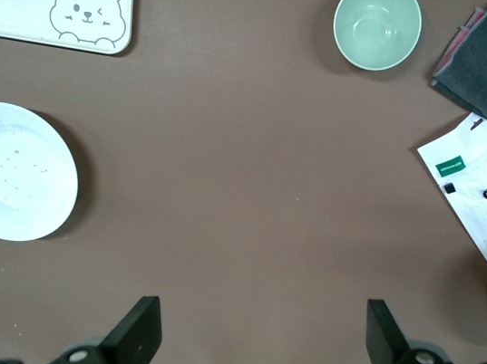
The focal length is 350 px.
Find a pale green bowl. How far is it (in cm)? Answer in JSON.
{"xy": [376, 19], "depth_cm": 51.8}
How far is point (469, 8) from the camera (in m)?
0.52
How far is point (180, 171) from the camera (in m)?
0.58
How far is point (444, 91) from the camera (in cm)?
54.1
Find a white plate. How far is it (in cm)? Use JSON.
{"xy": [36, 168], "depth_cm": 58.0}
